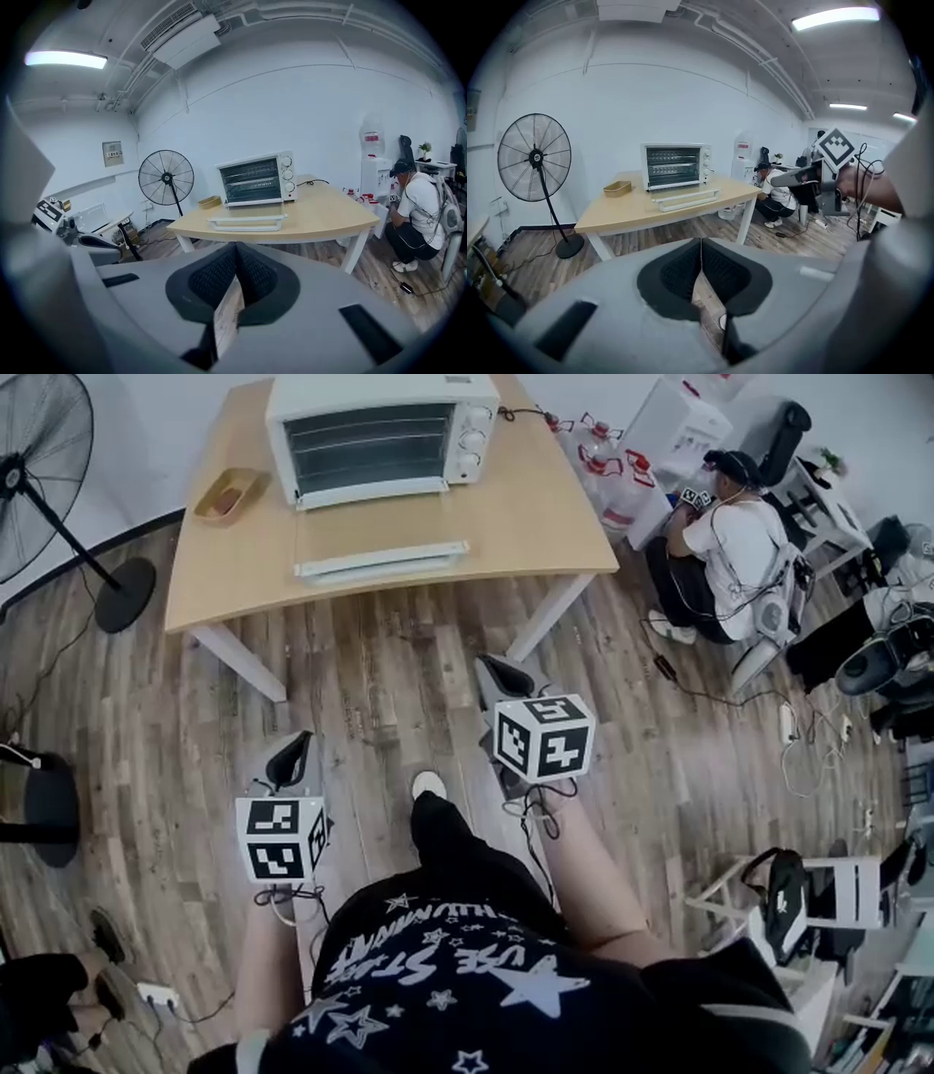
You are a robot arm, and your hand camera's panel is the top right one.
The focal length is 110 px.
**Question:** By what amount is the oven at pixel (676,167) deeper than point (652,263)? No need to be exact. Don't use digits.
**Answer:** twenty-three inches

**Question:** between point (720,169) and point (612,160) which is further from camera
**Answer:** point (720,169)

**Question:** What's the camera depth reading for point (729,227)? No need to be exact. Don't use digits.
**Answer:** fifty-seven inches

**Question:** Estimate how far from the lens point (620,187) is. No need to be exact. Don't use digits.
**Answer:** twenty-five inches

